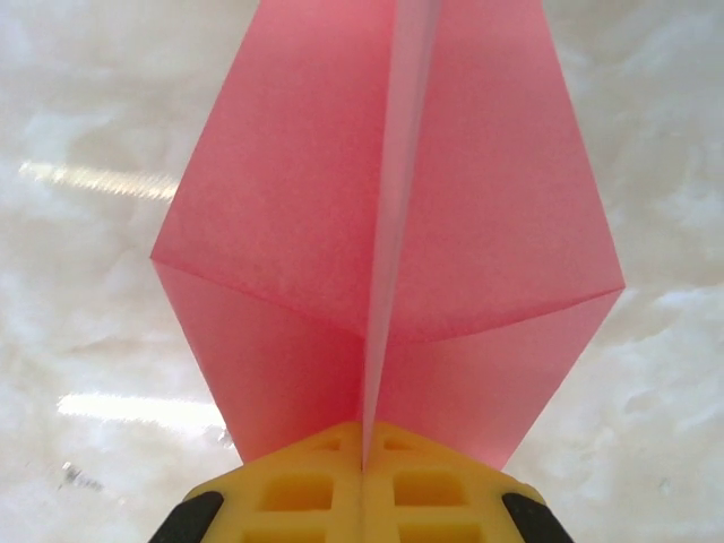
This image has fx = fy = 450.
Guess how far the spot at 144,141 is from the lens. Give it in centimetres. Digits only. 12.3
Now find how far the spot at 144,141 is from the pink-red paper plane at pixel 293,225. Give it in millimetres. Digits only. 47
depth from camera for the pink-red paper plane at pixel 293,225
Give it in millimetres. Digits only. 129
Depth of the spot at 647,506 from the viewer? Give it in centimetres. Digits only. 16.3
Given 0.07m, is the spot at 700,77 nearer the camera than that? Nope
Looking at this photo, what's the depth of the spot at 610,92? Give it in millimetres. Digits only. 131
